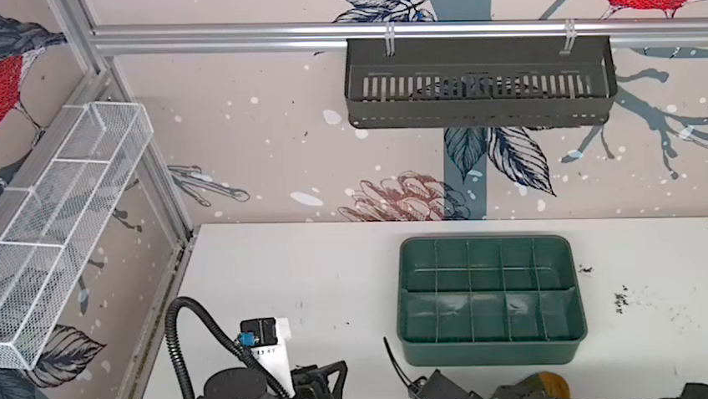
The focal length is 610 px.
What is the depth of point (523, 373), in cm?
100.1
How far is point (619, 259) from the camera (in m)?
1.181
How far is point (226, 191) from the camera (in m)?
1.201
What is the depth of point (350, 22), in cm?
95.8
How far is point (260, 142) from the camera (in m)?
1.120
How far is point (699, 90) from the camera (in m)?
1.050
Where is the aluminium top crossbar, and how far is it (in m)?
(108, 37), 0.938 m
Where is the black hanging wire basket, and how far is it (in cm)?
(392, 82), 95.2 cm
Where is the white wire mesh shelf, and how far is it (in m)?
(36, 234), 0.787 m
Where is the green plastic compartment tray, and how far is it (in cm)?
(465, 300), 108.8 cm
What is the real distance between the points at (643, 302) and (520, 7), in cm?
54.9
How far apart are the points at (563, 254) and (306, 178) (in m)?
0.513
